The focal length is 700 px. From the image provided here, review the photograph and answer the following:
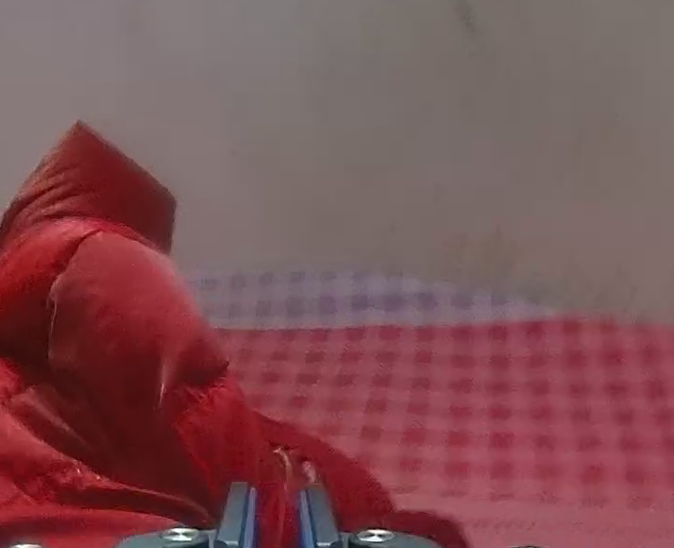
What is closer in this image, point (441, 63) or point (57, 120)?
point (441, 63)

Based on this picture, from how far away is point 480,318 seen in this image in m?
0.492

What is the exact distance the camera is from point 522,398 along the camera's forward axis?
42.9cm

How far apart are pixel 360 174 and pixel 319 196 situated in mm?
36

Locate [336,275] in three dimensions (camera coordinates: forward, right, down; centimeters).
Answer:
(52.4, 0.0, 0.1)

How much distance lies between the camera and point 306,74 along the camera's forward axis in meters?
0.472

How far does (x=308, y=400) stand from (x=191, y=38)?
272 mm

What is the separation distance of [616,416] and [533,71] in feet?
0.713

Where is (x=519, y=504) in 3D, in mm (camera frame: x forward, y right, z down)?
(351, 98, 119)

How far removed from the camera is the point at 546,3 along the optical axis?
399mm

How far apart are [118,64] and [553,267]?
0.357 m

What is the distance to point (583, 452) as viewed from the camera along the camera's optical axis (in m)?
0.377

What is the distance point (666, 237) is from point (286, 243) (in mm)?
273

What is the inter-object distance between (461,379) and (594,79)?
0.212m

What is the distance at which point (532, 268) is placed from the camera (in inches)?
18.50

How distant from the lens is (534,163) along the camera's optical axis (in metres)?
0.442

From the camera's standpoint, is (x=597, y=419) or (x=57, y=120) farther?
(x=57, y=120)

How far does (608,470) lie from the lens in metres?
0.362

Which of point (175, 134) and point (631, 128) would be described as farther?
point (175, 134)

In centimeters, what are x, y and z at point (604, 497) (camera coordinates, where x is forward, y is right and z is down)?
(34.4, 14.5, 11.6)

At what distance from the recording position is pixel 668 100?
15.47 inches
